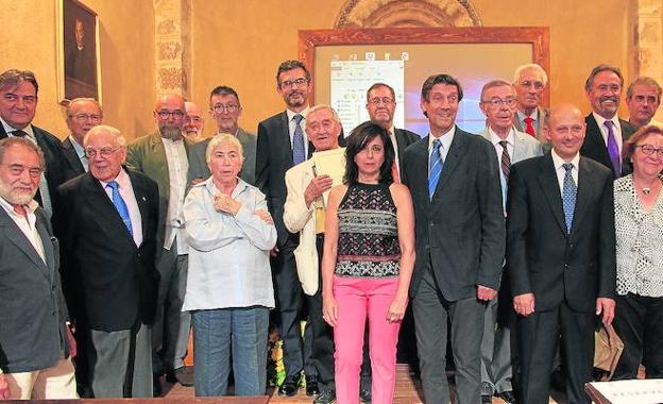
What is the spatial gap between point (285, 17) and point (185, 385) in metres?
4.79

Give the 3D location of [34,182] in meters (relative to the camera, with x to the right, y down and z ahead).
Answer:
(-1.18, -0.08, 2.80)

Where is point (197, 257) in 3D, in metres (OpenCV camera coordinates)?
(-0.64, 0.27, 3.37)

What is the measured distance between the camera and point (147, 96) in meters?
6.94

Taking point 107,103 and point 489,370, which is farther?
point 107,103

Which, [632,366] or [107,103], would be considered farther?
[107,103]

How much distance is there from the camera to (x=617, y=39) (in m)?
7.33

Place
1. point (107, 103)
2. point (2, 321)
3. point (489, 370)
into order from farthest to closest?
point (107, 103)
point (489, 370)
point (2, 321)

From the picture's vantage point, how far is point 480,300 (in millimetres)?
3287

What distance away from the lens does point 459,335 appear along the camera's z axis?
3.28 metres

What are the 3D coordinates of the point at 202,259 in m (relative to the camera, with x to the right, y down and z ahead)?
(-0.61, 0.27, 3.34)

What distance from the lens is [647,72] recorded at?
276 inches

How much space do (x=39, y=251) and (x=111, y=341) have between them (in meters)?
0.76

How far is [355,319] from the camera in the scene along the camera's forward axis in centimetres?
317

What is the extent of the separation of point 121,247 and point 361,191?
1.18 metres

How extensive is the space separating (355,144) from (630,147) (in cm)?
144

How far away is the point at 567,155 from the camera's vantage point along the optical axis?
3.33m

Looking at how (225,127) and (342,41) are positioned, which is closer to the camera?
(225,127)

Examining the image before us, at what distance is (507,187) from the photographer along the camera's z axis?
11.8 ft

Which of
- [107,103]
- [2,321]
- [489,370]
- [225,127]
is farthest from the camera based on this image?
[107,103]

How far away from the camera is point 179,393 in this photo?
401cm

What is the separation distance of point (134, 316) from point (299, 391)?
1108mm

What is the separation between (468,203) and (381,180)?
413mm
